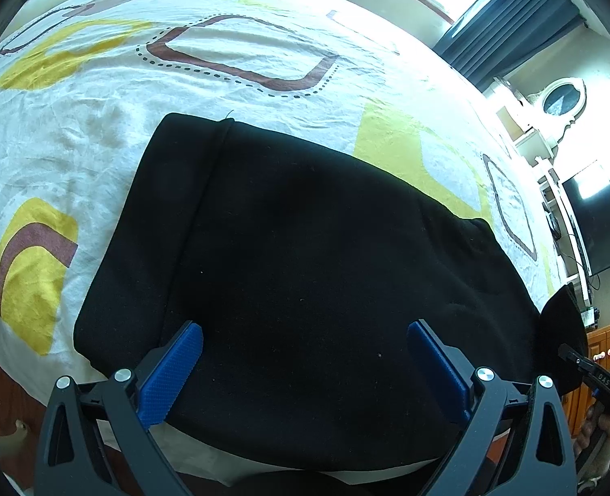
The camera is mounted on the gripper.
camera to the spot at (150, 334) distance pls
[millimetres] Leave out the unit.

85

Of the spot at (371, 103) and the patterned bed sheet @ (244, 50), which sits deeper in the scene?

spot at (371, 103)

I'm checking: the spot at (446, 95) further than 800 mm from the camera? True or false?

False.

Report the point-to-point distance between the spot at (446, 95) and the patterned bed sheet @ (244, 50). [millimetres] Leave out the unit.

540

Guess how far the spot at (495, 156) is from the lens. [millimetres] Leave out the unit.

455

